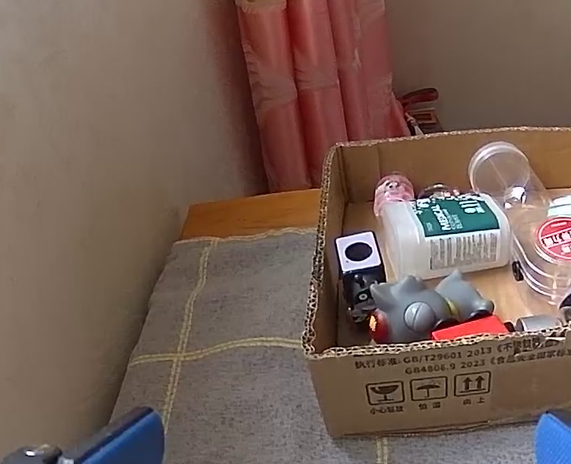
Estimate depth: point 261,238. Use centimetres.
Roughly 51.4 cm.

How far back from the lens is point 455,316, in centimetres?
Roughly 32.9 cm from the viewpoint.

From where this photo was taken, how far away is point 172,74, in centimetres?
Around 59.5 cm.

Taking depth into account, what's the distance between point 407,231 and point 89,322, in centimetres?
My estimate is 23.1 cm.

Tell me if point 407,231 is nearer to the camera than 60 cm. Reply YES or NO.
YES.

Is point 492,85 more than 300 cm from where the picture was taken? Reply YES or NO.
NO.

